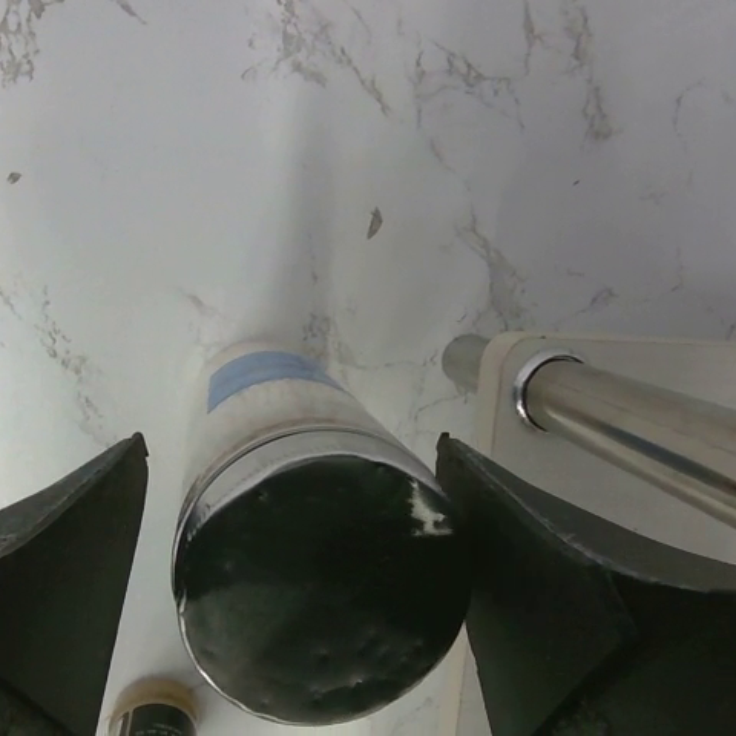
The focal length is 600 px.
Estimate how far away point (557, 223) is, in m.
0.262
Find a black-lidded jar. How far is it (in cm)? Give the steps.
Location: (152, 706)
Opposite edges: (115, 707), (195, 707)
Span in the image = 195 - 115 = 80 px
Actual span ≈ 3.5 cm
Depth = focal length · actual span / span in the image = 600 · 3.5 / 80 = 26.2 cm
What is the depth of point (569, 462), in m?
0.209
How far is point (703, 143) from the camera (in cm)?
26.5
